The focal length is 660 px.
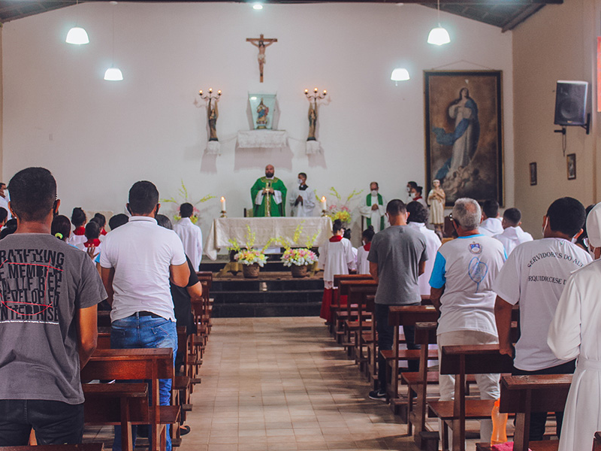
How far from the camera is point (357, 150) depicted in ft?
49.7

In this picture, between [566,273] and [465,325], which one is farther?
[465,325]

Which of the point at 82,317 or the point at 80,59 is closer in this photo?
the point at 82,317

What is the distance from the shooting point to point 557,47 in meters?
12.9

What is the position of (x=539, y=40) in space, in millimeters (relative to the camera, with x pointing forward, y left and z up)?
(13732, -4993, 3849)

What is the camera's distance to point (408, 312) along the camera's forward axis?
486cm

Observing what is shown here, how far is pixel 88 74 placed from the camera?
14622 millimetres

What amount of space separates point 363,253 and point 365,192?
6204mm

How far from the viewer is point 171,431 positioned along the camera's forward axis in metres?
4.03

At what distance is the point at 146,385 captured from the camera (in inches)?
112

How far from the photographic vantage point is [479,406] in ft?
12.5

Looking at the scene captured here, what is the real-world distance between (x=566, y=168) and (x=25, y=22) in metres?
11.8

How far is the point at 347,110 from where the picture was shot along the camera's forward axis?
15131 mm

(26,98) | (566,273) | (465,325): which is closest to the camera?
(566,273)

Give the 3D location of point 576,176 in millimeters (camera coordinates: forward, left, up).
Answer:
(12068, -5062, 902)

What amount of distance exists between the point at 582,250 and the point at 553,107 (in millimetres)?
10955

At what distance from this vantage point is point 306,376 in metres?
6.33

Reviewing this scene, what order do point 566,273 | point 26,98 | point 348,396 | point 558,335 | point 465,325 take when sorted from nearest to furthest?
point 558,335
point 566,273
point 465,325
point 348,396
point 26,98

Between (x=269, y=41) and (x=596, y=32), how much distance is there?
682 cm

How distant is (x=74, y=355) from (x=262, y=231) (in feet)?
35.3

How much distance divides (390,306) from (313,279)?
618 centimetres

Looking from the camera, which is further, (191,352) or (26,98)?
(26,98)

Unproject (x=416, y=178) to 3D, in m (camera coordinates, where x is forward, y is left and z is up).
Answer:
(15.11, -2.67, 1.08)
